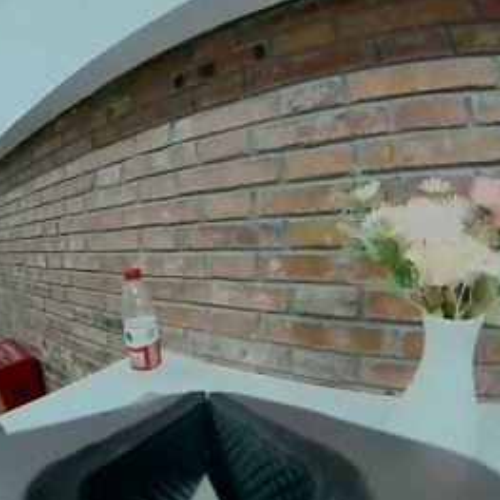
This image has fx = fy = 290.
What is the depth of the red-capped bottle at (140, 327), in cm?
53.5
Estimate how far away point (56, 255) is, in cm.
91.4
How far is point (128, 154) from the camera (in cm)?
67.6
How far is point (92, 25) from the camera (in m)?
0.51
